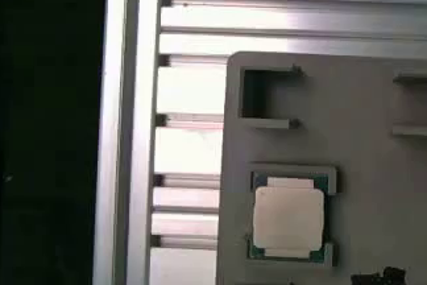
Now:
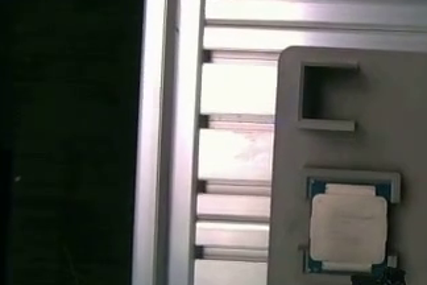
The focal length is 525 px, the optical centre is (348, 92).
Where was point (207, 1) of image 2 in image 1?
[163, 10]
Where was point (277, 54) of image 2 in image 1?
[226, 59]
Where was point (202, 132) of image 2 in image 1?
[158, 130]
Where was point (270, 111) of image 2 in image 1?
[220, 111]
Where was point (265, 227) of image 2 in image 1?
[215, 217]
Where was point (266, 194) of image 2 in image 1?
[216, 187]
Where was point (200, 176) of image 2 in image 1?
[157, 171]
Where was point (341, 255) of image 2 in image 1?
[282, 243]
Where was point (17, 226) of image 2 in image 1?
[9, 224]
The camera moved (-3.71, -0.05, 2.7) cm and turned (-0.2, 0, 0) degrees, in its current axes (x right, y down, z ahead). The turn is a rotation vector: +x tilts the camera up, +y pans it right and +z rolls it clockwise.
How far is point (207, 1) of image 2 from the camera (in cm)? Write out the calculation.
Match in image 1: (163, 10)
Lens distortion: small
Without the rotation = (163, 10) rotated by (0.2, 0, 0) degrees = (163, 8)
Shift in x = 163 - 207 = -44 px
Pixels from centre = 163 - 348 = -185 px
Depth = (focal length * move right - pixels from centre * move ahead) / shift = (525 * (-3.71) - (-185) * 2.7) / (-44) = (-1947.75 - (-499.5)) / (-44) = -1448.25 / (-44) = 32.9 cm
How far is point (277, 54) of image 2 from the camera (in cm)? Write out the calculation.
Match in image 1: (226, 59)
Lens distortion: small
Without the rotation = (226, 59) rotated by (0.2, 0, 0) degrees = (226, 57)
Shift in x = 226 - 277 = -51 px
Pixels from centre = 226 - 348 = -122 px
Depth = (focal length * move right - pixels from centre * move ahead) / shift = (525 * (-3.71) - (-122) * 2.7) / (-51) = (-1947.75 - (-329.4)) / (-51) = -1618.35 / (-51) = 31.7 cm
